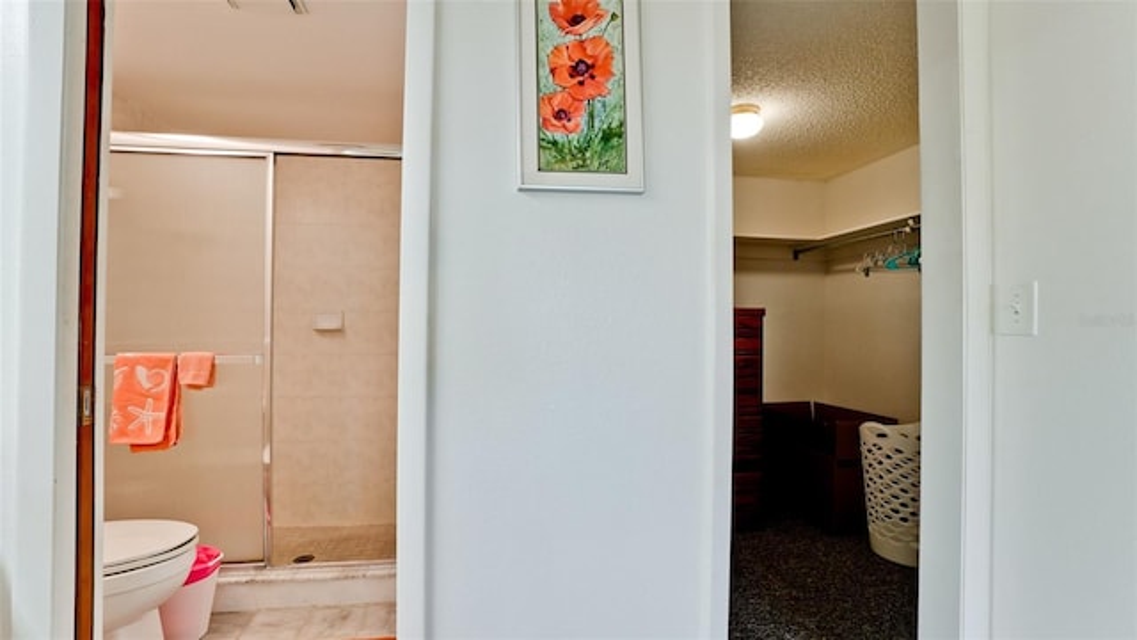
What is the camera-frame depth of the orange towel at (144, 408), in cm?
194.4
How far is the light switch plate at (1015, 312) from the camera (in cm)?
109.0
